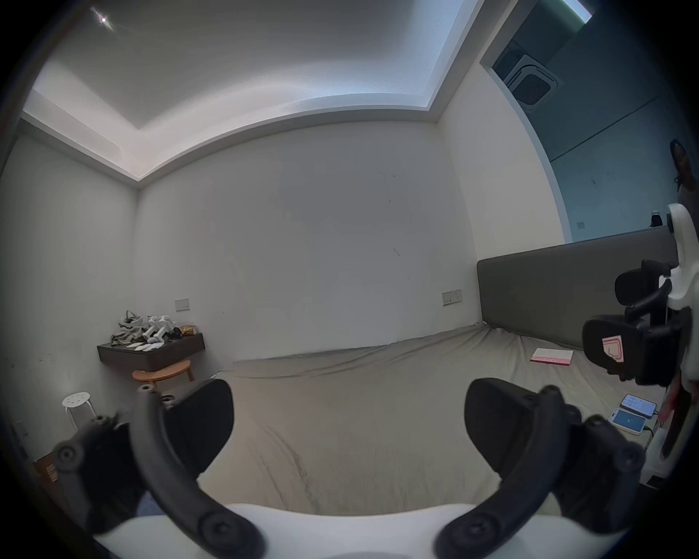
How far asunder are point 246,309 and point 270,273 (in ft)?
1.084

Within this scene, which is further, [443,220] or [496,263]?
[443,220]

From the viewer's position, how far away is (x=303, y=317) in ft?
4.668

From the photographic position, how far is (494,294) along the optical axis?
4.065ft

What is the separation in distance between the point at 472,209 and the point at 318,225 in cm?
122.6

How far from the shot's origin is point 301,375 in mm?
1064

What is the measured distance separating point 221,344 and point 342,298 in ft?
3.432

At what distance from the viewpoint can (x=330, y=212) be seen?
1.444 meters

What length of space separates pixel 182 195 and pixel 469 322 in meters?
2.740

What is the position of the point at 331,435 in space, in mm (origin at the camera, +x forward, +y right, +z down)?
(551, -59, 509)

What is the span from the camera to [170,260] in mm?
1377

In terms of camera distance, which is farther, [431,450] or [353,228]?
[353,228]

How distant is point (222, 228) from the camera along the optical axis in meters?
1.409

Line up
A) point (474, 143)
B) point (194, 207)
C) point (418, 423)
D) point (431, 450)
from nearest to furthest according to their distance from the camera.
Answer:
point (431, 450) → point (418, 423) → point (474, 143) → point (194, 207)

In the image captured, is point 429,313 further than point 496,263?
Yes

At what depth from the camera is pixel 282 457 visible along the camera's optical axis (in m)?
0.444

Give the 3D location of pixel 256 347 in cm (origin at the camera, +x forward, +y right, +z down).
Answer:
(140.6, -70.6, 50.9)

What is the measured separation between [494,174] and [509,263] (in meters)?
0.609

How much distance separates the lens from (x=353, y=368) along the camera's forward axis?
1.103 meters

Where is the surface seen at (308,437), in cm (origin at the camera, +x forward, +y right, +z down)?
(54.3, -13.7, 51.9)

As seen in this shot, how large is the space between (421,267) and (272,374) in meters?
1.243

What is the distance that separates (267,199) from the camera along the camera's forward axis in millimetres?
1428

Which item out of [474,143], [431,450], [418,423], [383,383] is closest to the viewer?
[431,450]
